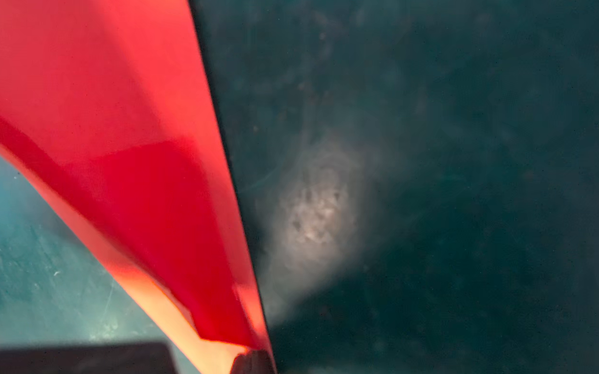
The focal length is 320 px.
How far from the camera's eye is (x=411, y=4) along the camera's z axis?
56 millimetres

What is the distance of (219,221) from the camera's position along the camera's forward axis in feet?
0.26

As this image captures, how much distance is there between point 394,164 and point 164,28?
5.5 centimetres

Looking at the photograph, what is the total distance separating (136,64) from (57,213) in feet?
0.25

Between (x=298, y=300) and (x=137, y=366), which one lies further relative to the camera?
(x=298, y=300)

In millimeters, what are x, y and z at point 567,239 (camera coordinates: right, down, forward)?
(41, 8, 59)

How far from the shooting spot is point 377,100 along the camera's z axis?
6.2 cm

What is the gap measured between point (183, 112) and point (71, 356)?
0.173ft

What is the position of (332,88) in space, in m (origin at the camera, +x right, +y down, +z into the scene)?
(0.006, -0.018, 0.064)

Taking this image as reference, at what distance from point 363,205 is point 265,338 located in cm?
4.7

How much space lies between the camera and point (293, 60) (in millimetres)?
64

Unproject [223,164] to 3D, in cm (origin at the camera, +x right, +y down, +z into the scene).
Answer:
(-1.8, -0.5, 7.5)

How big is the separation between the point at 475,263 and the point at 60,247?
142 millimetres

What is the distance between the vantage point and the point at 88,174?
9.0cm

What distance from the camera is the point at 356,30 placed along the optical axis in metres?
0.06

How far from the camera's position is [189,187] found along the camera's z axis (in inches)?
3.13

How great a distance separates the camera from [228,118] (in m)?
0.07

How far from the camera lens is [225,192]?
7.8cm
